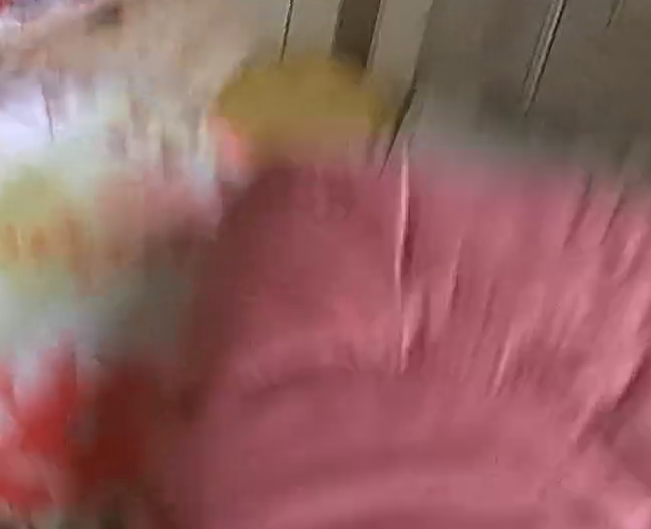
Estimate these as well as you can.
The distance from the surface at (41, 191) to the surface at (28, 335) is 7.2 centimetres.
The estimated depth of the surface at (177, 7) from the camera is 82.1 centimetres.
Measured in 3D, the distance from the surface at (177, 7) to the surface at (190, 134) is 61.0 centimetres.
